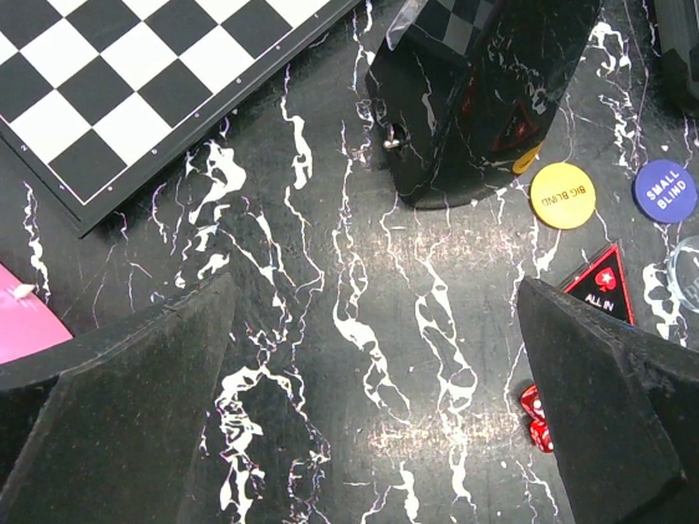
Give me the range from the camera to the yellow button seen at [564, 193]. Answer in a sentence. It's 347 mm away.
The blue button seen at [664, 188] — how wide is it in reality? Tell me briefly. 48 mm wide.
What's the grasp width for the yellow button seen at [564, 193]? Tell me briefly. 48 mm or so.
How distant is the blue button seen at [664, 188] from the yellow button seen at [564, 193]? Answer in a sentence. I'd say 78 mm.
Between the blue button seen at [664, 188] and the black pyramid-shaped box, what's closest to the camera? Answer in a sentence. I'd say the black pyramid-shaped box.
